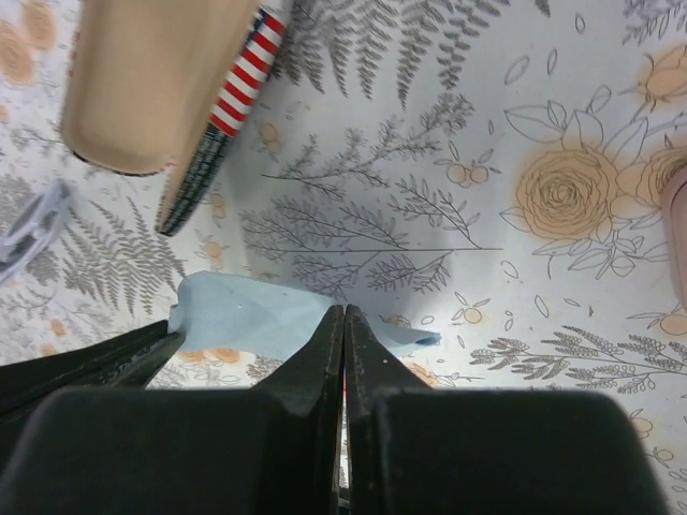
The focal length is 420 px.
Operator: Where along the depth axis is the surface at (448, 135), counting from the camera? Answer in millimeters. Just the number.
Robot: 195
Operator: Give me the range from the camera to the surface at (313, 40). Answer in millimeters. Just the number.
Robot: 203
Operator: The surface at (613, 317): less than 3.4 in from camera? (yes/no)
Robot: no
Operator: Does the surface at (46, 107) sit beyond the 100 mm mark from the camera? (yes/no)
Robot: yes
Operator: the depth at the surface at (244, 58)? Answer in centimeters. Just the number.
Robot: 16.5
